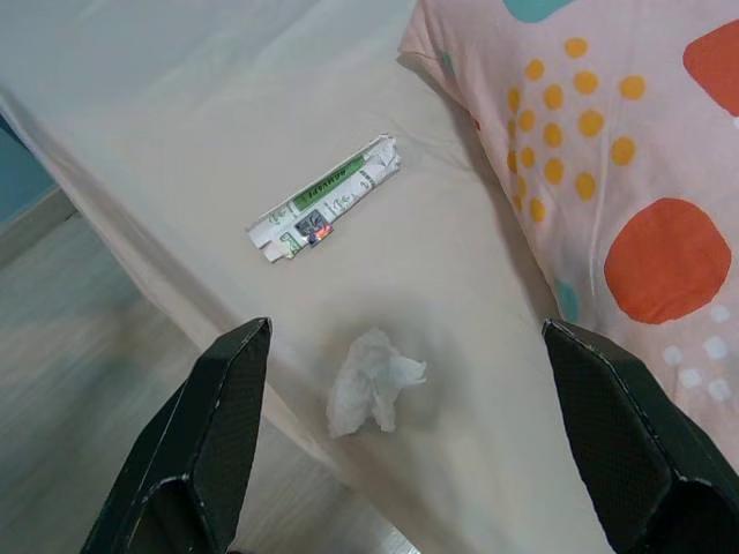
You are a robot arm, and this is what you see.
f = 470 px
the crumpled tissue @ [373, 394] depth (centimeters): 31.8
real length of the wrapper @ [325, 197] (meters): 0.145
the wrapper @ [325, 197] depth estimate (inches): 15.7
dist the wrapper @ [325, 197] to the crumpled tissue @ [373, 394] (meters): 0.171
